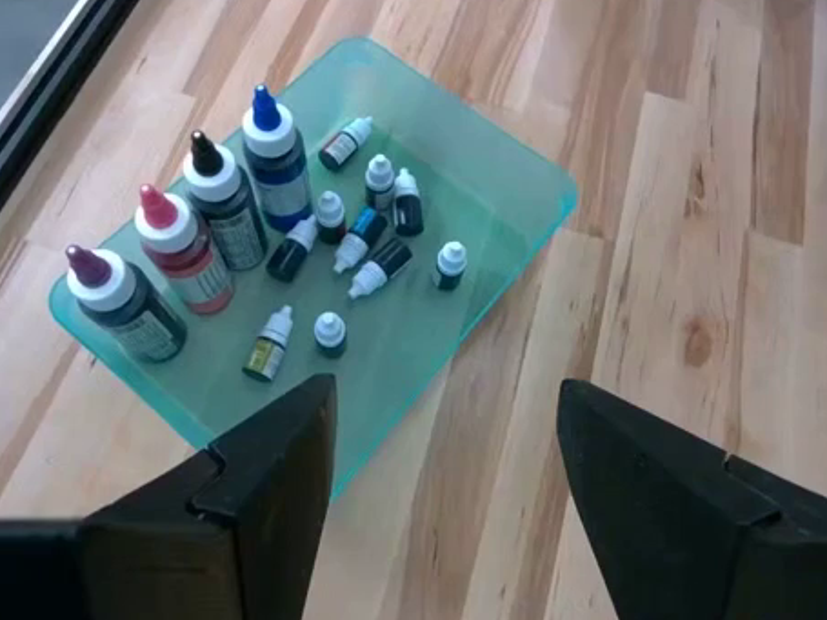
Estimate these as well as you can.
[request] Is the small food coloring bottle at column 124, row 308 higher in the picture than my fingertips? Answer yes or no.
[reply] Yes.
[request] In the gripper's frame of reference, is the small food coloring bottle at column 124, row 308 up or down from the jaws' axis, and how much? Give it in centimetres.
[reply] 4.6 centimeters down.
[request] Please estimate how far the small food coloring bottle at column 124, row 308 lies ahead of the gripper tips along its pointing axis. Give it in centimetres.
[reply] About 18.0 centimeters.
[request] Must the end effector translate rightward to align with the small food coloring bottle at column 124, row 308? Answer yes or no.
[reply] No.
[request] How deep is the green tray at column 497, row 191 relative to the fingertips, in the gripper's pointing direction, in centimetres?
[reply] About 32.3 centimeters.
